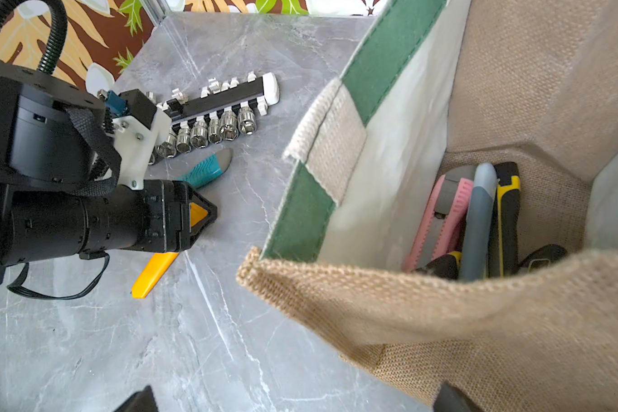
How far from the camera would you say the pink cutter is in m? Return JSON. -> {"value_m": 0.287}
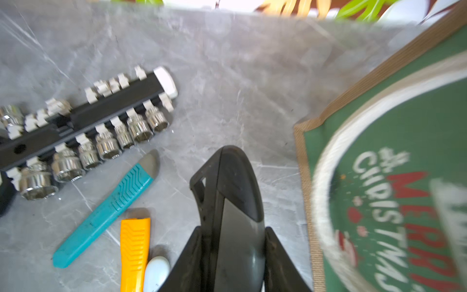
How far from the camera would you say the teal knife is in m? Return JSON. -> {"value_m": 0.221}
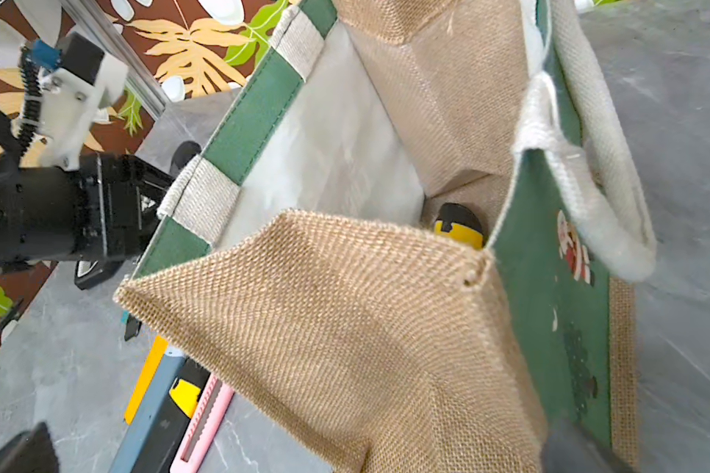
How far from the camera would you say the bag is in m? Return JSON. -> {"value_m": 0.240}
